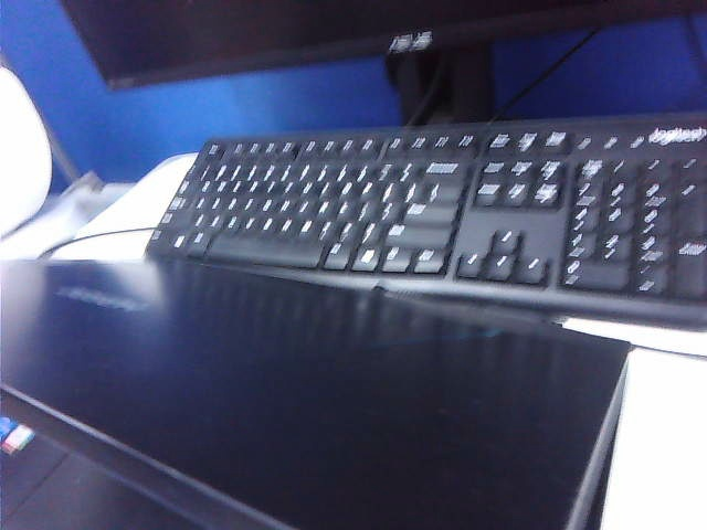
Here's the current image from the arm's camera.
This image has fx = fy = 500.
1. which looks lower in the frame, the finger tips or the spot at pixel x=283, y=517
The spot at pixel x=283, y=517.
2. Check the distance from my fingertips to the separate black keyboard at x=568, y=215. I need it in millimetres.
Around 280 mm.
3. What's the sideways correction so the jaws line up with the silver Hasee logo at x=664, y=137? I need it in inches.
Right by 8.0 in.
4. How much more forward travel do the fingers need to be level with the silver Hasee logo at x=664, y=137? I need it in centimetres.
Around 26.8 cm.
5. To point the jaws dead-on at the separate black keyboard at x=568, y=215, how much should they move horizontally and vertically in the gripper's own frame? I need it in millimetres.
Right by 139 mm / down by 62 mm.
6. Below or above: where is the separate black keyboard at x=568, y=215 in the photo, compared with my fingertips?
Above.
